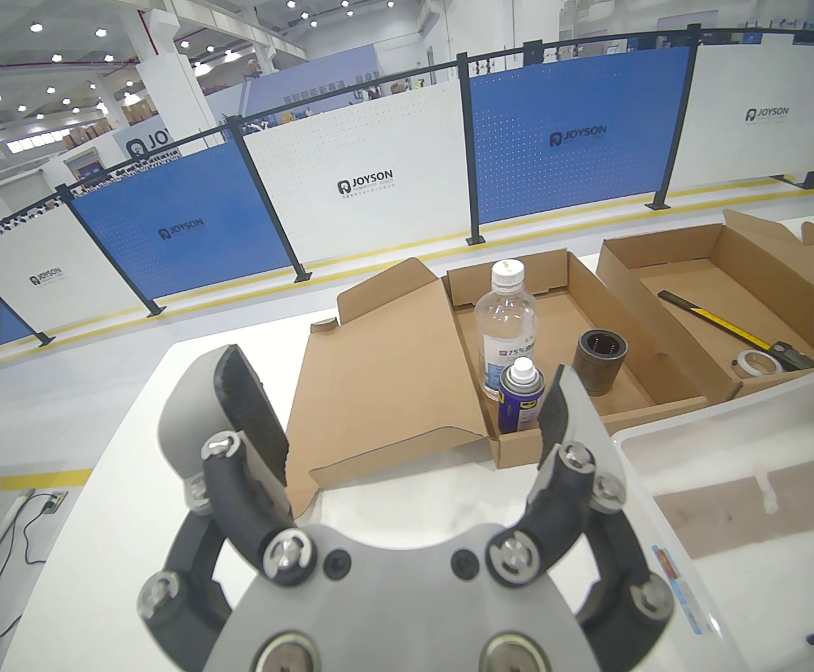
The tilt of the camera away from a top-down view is 49 degrees.
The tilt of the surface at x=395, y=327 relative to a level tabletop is 14 degrees.
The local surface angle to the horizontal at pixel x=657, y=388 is 86 degrees.
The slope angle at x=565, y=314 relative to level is 2 degrees.
